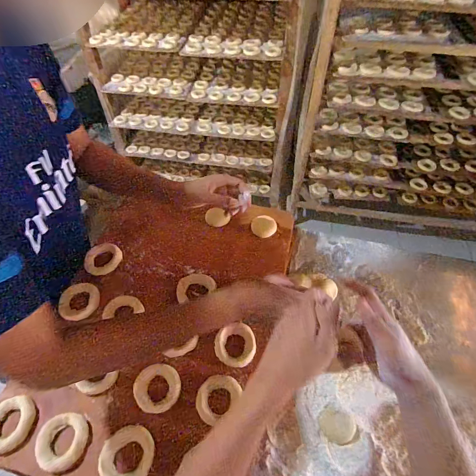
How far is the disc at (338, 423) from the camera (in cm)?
54.6
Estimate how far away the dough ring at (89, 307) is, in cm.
61.3
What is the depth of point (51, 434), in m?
0.473
